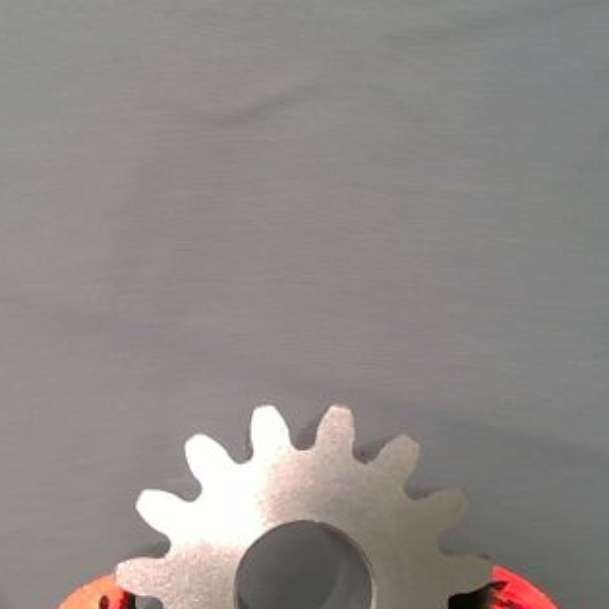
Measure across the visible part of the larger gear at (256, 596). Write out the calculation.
Actual size ~ 3.2 cm
Edge pixels: (151, 596), (449, 596)
Size in the image = 449 - 151 = 298 px
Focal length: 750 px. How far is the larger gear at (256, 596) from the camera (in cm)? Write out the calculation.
Depth = focal length * actual size / size in the image = 750 * 3.2 / 298 = 8.1 cm
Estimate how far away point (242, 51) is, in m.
0.180
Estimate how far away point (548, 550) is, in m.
0.159
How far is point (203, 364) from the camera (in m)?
0.169
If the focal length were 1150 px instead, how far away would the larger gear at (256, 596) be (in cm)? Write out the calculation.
Depth = focal length * actual size / size in the image = 1150 * 3.2 / 298 = 12.3 cm
